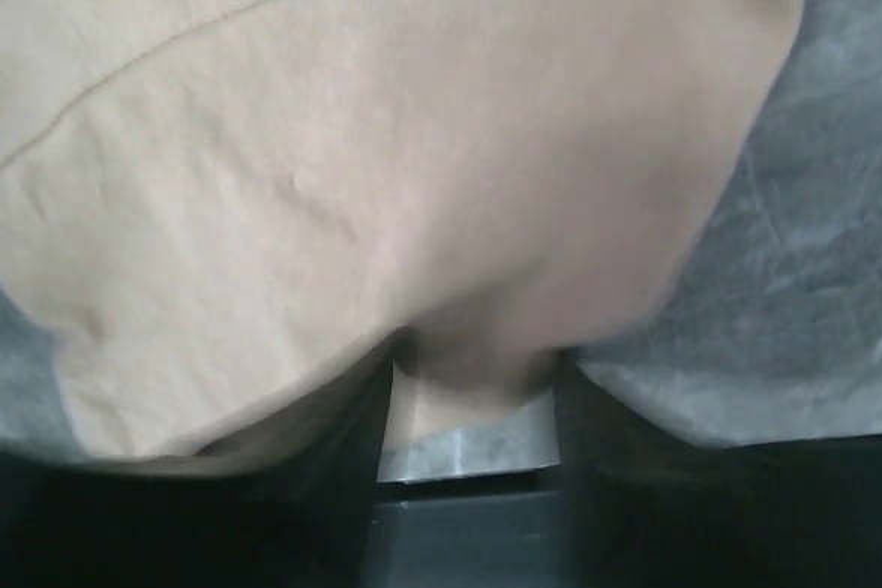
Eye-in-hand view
Check: the tan cloth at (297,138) lies to the left of the end effector? Answer: yes
how far do the fingers have to go forward to get to the tan cloth
Report lengths in cm. Say it as you would aloud. Answer: three centimetres
